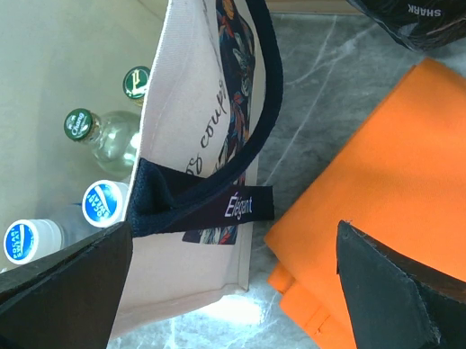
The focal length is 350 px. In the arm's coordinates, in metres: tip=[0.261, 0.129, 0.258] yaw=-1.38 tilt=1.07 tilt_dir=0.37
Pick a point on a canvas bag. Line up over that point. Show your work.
Canvas bag: at (214, 90)
Where the gripper would land: (304, 239)
Error right in the image ~ -0.032 m
Error up in the image ~ 0.090 m
Image right, in the arm's axes = (cos(yaw), sin(yaw)) = (cos(-1.38), sin(-1.38)) = (0.190, -0.982)
Image up, in the arm's axes = (-sin(yaw), cos(yaw)) = (0.982, 0.190)
Move = error right * image right + error up * image up = -0.032 * (0.190, -0.982) + 0.090 * (0.982, 0.190) = (0.082, 0.049) m
Target = tip + move = (0.261, 0.129) + (0.082, 0.049) = (0.343, 0.178) m
Distance to move = sqrt(0.082**2 + 0.049**2) = 0.096 m
Already lined up (within 0.02 m)? 0.096 >= 0.02, so no
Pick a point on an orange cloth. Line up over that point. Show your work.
Orange cloth: at (428, 177)
Where the gripper would land: (304, 239)
Error right in the image ~ 0.115 m
Error up in the image ~ 0.056 m
Image right, in the arm's axes = (cos(yaw), sin(yaw)) = (cos(-1.38), sin(-1.38)) = (0.190, -0.982)
Image up, in the arm's axes = (-sin(yaw), cos(yaw)) = (0.982, 0.190)
Move = error right * image right + error up * image up = 0.115 * (0.190, -0.982) + 0.056 * (0.982, 0.190) = (0.077, -0.102) m
Target = tip + move = (0.261, 0.129) + (0.077, -0.102) = (0.338, 0.027) m
Distance to move = sqrt(0.077**2 + (-0.102)**2) = 0.128 m
Already lined up (within 0.02 m)? 0.128 >= 0.02, so no
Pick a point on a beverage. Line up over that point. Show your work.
Beverage: at (32, 238)
Where the gripper would land: (304, 239)
Error right in the image ~ -0.155 m
Error up in the image ~ -0.004 m
Image right, in the arm's axes = (cos(yaw), sin(yaw)) = (cos(-1.38), sin(-1.38)) = (0.190, -0.982)
Image up, in the arm's axes = (-sin(yaw), cos(yaw)) = (0.982, 0.190)
Move = error right * image right + error up * image up = -0.155 * (0.190, -0.982) + (-0.004) * (0.982, 0.190) = (-0.033, 0.151) m
Target = tip + move = (0.261, 0.129) + (-0.033, 0.151) = (0.228, 0.280) m
Distance to move = sqrt((-0.033)**2 + 0.151**2) = 0.155 m
Already lined up (within 0.02 m)? 0.155 >= 0.02, so no
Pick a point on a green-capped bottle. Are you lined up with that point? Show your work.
Green-capped bottle: at (136, 78)
Where the gripper would land: (304, 239)
Error right in the image ~ -0.095 m
Error up in the image ~ 0.109 m
Image right, in the arm's axes = (cos(yaw), sin(yaw)) = (cos(-1.38), sin(-1.38)) = (0.190, -0.982)
Image up, in the arm's axes = (-sin(yaw), cos(yaw)) = (0.982, 0.190)
Move = error right * image right + error up * image up = -0.095 * (0.190, -0.982) + 0.109 * (0.982, 0.190) = (0.089, 0.114) m
Target = tip + move = (0.261, 0.129) + (0.089, 0.114) = (0.350, 0.243) m
Distance to move = sqrt(0.089**2 + 0.114**2) = 0.145 m
Lined up (within 0.02 m)? 0.145 >= 0.02, so no
